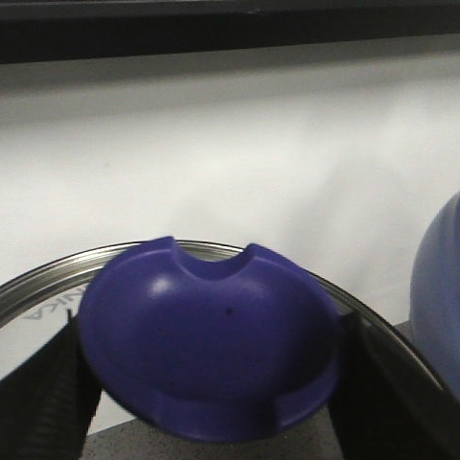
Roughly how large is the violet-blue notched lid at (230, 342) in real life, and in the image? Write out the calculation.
Real size ≈ 5.6 cm
Opposite edges: (79, 330), (338, 351)
Apparent size = √((338 − 79)² + (351 − 330)²) = 260 px
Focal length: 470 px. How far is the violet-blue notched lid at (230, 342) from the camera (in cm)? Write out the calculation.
Depth = focal length × real size ÷ apparent size = 470 × 5.6 ÷ 260 = 10.1 cm
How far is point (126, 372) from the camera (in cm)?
9.7
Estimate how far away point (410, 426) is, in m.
0.072
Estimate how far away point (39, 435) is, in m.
0.074
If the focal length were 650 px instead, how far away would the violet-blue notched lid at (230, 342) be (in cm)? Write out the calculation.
Depth = focal length × real size ÷ apparent size = 650 × 5.6 ÷ 260 = 14.0 cm
